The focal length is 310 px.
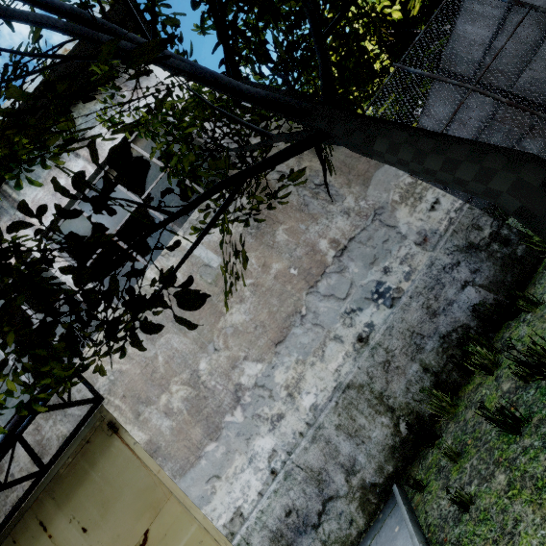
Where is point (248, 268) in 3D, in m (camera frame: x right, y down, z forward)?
(-0.43, -0.08, 5.52)

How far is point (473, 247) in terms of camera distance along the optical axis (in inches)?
194

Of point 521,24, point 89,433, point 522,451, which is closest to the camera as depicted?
point 522,451

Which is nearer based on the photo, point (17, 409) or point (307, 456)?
point (17, 409)

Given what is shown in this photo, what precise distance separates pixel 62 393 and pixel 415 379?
453cm

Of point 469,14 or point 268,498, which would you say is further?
point 469,14

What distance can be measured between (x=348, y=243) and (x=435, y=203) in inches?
63.0

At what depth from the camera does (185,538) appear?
454cm

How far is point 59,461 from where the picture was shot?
5189 mm

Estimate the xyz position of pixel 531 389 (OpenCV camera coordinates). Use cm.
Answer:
(255, 115, 303)

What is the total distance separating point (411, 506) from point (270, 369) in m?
2.48

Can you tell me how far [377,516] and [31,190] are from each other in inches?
357

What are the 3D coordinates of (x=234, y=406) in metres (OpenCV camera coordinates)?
(-0.63, 2.15, 4.94)

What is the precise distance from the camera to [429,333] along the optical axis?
4706 millimetres

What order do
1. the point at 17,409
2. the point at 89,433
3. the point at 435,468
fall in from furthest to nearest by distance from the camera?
the point at 89,433 → the point at 435,468 → the point at 17,409

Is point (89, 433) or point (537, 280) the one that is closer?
point (537, 280)

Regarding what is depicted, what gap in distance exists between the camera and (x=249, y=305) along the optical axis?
210 inches

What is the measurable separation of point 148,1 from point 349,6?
3143mm

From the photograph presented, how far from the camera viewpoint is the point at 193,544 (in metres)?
4.50

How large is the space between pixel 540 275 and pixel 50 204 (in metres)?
9.17

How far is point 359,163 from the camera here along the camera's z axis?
5.66 metres

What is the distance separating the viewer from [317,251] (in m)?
5.37

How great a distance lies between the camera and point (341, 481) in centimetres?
440
